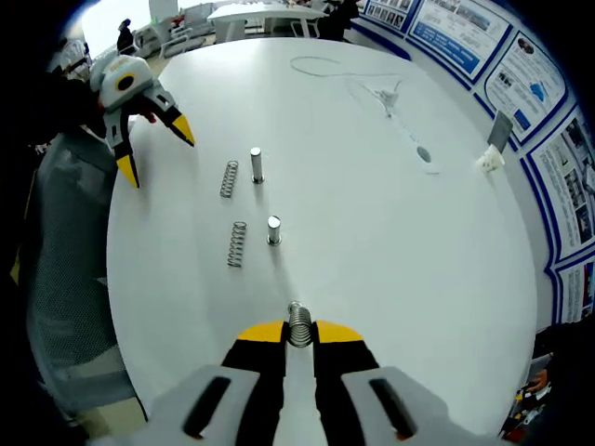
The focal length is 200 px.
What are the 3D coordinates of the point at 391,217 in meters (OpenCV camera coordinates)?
(0.131, -0.017, 0.262)

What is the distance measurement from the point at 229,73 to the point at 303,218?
16.53 inches

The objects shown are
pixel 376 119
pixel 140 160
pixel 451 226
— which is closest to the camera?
pixel 140 160

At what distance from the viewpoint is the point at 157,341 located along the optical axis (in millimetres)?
164

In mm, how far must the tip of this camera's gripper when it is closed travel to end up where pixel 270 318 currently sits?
90

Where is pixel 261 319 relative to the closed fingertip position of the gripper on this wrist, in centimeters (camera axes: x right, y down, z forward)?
(-4.7, 3.7, 7.1)

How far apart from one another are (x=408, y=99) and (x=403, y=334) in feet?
1.88

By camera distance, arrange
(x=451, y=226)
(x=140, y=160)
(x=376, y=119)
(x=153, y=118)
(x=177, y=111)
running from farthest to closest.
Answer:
(x=376, y=119), (x=451, y=226), (x=140, y=160), (x=153, y=118), (x=177, y=111)

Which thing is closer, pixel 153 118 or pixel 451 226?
pixel 153 118

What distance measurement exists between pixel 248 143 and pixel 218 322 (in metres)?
0.25

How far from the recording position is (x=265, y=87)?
32.8cm

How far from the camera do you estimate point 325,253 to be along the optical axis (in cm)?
23.2

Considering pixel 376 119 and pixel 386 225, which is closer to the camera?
pixel 386 225

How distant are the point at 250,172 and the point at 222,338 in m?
0.21

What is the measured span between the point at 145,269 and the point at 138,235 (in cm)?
5.2

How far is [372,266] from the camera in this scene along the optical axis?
0.769 feet

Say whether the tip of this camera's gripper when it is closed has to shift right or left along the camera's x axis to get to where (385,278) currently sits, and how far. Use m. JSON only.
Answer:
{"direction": "right", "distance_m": 0.105}

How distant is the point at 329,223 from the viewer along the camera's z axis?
0.24m

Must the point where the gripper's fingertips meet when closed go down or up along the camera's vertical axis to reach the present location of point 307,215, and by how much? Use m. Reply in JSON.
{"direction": "up", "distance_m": 0.080}

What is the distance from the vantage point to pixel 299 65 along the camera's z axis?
0.39 m

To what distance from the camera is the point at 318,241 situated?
0.774 ft

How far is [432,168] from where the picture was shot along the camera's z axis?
0.32 metres

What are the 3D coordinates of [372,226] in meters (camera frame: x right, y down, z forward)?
(0.096, -0.005, 0.253)

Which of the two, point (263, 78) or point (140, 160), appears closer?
point (140, 160)

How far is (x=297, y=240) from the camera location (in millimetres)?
233

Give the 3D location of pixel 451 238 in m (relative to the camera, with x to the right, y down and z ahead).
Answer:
(0.264, 0.015, 0.270)

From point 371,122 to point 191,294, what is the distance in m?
0.42
